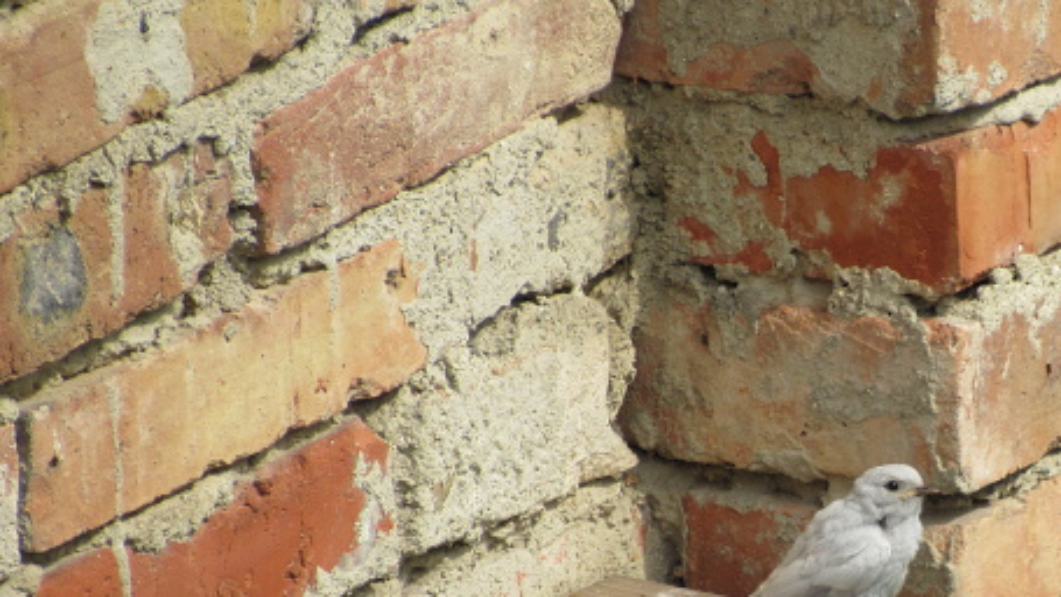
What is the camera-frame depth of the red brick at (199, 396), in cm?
1149.3
